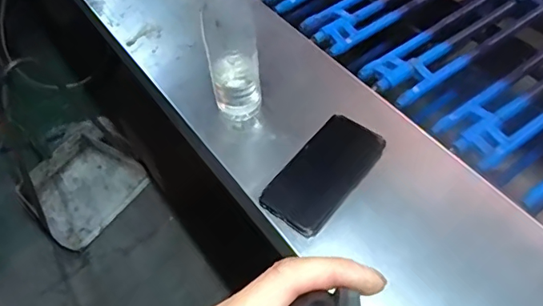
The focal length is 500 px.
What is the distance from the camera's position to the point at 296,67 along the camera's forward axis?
0.76m

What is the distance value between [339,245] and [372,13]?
0.48m

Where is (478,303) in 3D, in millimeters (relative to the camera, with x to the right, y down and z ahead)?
(208, 151, 525)

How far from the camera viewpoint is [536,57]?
79.6 cm

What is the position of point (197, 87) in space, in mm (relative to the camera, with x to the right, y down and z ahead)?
(-112, -99, 750)

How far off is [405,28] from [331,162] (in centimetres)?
35.8

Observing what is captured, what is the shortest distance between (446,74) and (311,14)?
0.846 feet

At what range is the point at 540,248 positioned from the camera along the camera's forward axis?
0.54 metres

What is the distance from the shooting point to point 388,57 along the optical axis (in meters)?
0.80

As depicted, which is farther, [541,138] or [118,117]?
[118,117]

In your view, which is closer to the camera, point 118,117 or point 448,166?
point 448,166

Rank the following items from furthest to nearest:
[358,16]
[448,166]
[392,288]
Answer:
[358,16], [448,166], [392,288]

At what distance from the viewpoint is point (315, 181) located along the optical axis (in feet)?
2.04

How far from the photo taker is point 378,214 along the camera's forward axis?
1.950ft

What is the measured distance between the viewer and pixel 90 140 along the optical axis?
1.71m

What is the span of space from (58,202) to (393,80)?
4.124 feet

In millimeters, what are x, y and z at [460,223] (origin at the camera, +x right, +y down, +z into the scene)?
(208, 78, 573)

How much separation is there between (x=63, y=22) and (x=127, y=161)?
704 mm

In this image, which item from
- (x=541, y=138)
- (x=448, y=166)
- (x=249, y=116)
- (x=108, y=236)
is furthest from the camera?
(x=108, y=236)

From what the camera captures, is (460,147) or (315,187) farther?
(460,147)

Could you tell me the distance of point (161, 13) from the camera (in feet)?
2.81

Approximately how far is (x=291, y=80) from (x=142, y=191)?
0.99 m

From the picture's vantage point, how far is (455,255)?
555 mm
